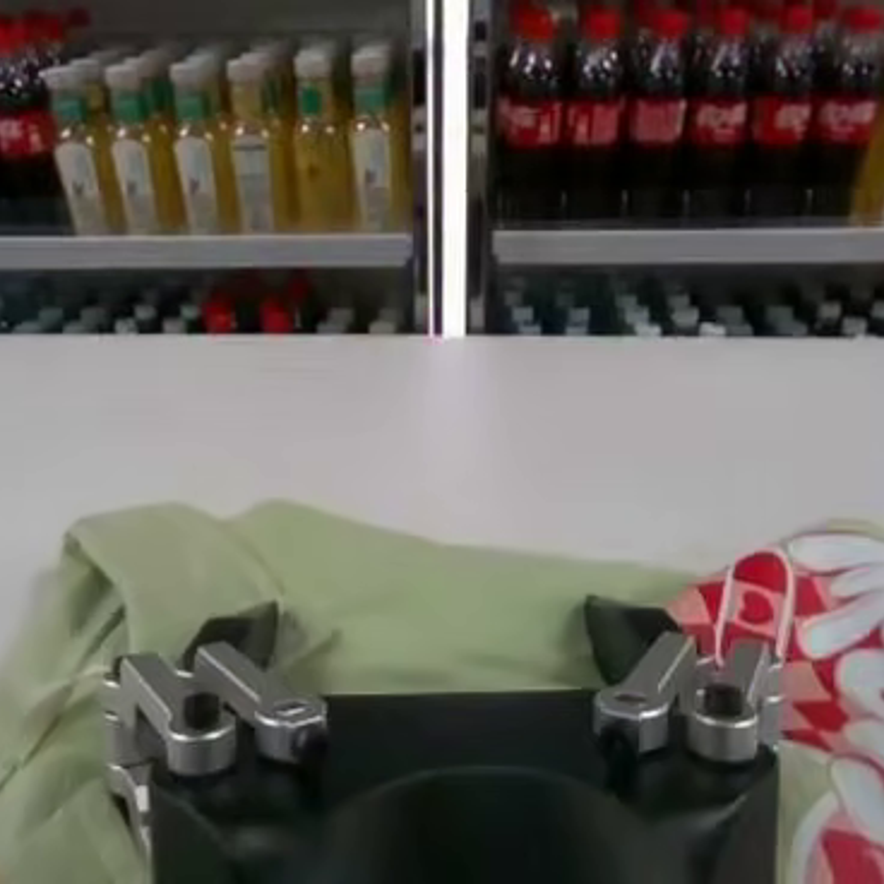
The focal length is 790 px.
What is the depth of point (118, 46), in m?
1.101
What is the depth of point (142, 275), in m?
1.261
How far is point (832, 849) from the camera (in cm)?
17.6
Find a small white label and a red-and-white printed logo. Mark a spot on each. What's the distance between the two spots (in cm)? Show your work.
Small white label: pixel (193, 147), depth ≈ 94.7 cm
Red-and-white printed logo: pixel (656, 128), depth ≈ 91.1 cm
Difference in the image plane ≈ 55.0 cm
Depth difference = 94.7 − 91.1 = 3.6 cm
Total distance = √(difference in the image plane² + depth difference²) = √(55.0² + 3.6²) = 55.1 cm
